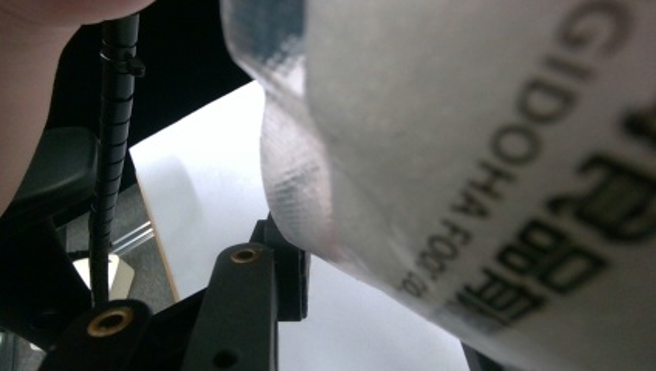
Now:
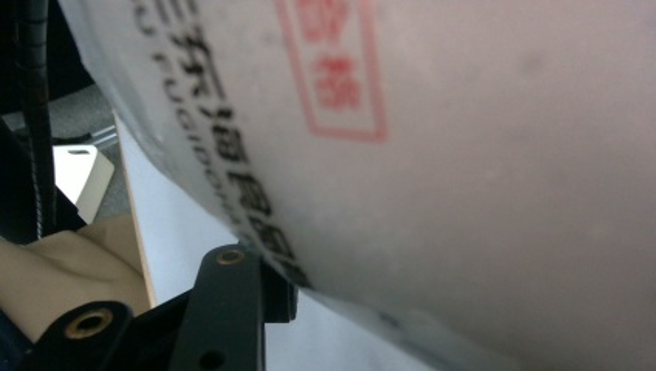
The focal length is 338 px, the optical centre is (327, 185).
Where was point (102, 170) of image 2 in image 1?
[125, 274]
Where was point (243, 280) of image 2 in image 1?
on the gripper
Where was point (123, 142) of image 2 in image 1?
[178, 282]
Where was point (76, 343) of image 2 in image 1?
on the gripper
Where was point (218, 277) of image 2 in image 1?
on the gripper
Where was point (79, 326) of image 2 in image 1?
on the gripper
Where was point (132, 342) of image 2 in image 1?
on the gripper
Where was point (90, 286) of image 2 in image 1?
out of view
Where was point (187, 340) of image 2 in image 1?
on the gripper
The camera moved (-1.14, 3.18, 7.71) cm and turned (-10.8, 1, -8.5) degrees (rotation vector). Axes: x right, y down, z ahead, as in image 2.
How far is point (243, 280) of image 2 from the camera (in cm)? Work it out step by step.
Same point in image 1: it moves with the camera, so can't triangulate
Depth by eye ≈ 7.7 cm
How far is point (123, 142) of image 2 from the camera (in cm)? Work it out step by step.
Same point in image 1: (178, 282)
Lens distortion: small
With the camera's turn undone = (178, 282) rotated by (10.8, -1, 8.5) degrees = (168, 194)
Disparity in y = 194 − 142 = 52 px
Pixels from centre = 194 − 185 = 9 px
Depth = (focal length × move down − pixels from centre × move ahead) / disparity = (338 × 3.18 − 9 × 7.71) / 52 = (1074.84 − 69.39) / 52 = 1005.45 / 52 = 19.3 cm
